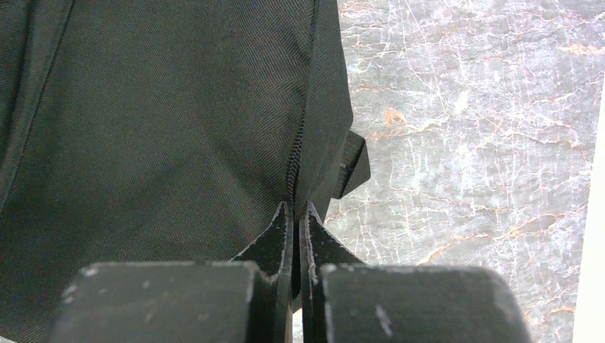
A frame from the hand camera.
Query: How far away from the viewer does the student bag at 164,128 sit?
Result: About 18.1 centimetres
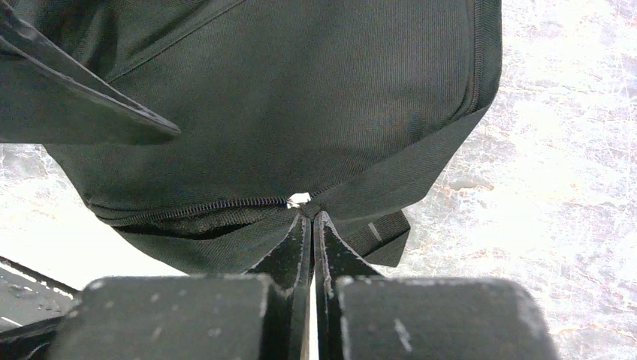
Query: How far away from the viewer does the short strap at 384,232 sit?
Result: About 27.0 centimetres
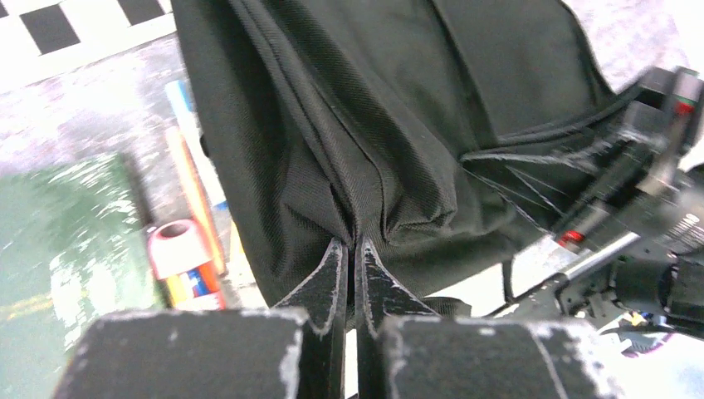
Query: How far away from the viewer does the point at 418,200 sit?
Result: About 16.7 centimetres
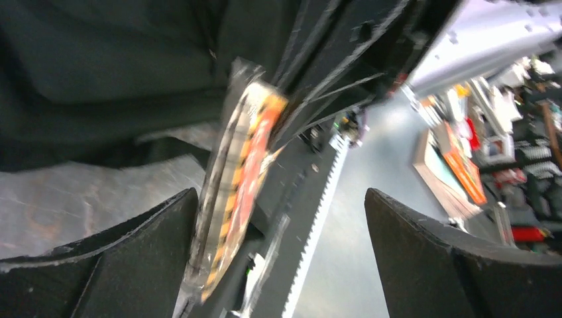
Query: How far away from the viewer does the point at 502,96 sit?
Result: About 117.6 centimetres
